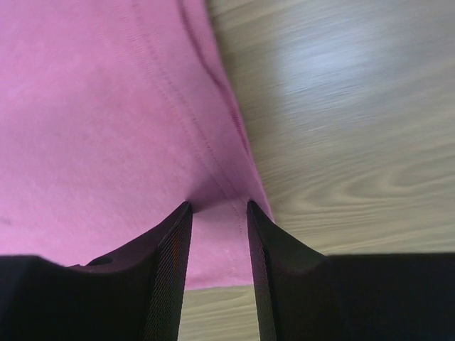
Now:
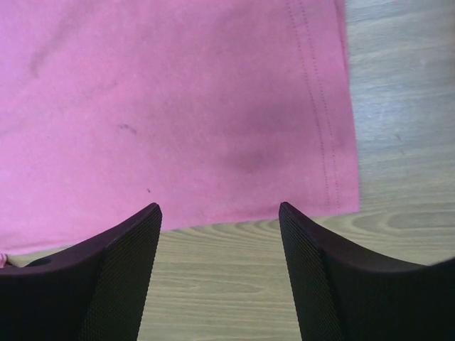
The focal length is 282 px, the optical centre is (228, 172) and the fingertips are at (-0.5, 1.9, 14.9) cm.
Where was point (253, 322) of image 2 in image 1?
[241, 328]
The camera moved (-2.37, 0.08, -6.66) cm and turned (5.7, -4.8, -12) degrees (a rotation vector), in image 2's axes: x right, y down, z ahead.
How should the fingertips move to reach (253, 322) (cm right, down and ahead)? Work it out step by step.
In image 1: (241, 328)
Lens distortion: small
Without the rotation = (241, 328) rotated by (-5.7, 4.8, 12) degrees = (228, 369)
Shift in y = 369 - 322 = 47 px
Pixels from centre = 369 - 172 = 197 px
Depth = (focal length * move down - pixels from centre * move ahead) / shift = (282 * 0.08 - 197 * (-6.66)) / 47 = (22.56 - (-1312.02)) / 47 = 1334.58 / 47 = 28.4 cm
Right of the camera = (x - centre x) * depth / focal length = (253 - 228) * 28.4 / 282 = 2.5 cm
Down from the camera = (y - centre y) * depth / focal length = (322 - 172) * 28.4 / 282 = 15.1 cm
From the fingertips = (right, down, depth) - fingertips = (2.5, 15.1, 28.4) - (-0.5, 1.9, 14.9) = (3.0, 13.2, 13.5) cm
Would the fingertips close on that exact spot? no
